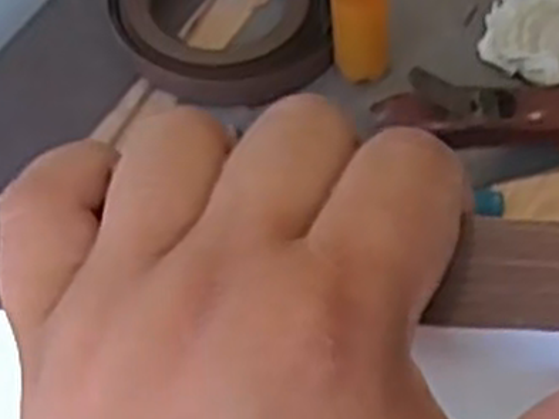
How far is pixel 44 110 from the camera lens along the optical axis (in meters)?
1.016

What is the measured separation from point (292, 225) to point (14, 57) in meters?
0.888

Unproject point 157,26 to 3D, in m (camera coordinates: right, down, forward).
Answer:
(-0.110, -0.167, 1.013)

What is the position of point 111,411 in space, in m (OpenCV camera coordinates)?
(-0.030, 0.037, 0.200)

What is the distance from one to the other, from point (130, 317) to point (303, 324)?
0.035 m

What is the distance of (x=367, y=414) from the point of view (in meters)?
0.189

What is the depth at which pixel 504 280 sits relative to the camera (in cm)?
22.0

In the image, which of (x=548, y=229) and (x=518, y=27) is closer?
(x=548, y=229)

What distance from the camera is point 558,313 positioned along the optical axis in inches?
8.55

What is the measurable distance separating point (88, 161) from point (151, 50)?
0.790 m

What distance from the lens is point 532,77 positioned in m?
0.952

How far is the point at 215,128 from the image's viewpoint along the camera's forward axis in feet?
0.736

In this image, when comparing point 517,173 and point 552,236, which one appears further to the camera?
point 517,173

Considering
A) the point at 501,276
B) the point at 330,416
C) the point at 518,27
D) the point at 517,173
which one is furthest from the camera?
the point at 518,27

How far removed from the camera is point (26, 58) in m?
1.041

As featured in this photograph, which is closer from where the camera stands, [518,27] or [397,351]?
[397,351]

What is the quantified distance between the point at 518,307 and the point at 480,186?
0.683m

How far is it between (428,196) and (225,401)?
0.054 metres

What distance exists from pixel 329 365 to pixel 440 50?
0.831 metres

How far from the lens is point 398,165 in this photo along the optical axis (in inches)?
8.21

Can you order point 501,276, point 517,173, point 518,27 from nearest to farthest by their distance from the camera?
1. point 501,276
2. point 517,173
3. point 518,27

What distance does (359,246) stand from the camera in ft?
0.644

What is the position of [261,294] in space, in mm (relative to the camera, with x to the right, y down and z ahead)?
(-3, 15, 193)
